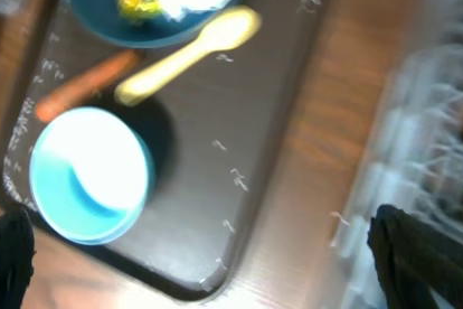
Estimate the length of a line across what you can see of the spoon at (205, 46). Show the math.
True size ~ 15.9 cm
Edges: (124, 103), (255, 12)
Size in the image = sqrt((255 - 124)**2 + (103 - 12)**2) = 160 px
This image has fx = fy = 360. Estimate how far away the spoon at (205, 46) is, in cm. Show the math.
Depth = focal length * true size / size in the image = 360 * 15.9 / 160 = 35.8 cm
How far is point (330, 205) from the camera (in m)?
0.316
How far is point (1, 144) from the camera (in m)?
0.417
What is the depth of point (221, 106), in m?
0.350
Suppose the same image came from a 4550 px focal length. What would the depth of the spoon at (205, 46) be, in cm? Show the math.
Depth = focal length * true size / size in the image = 4550 * 15.9 / 160 = 452.2 cm
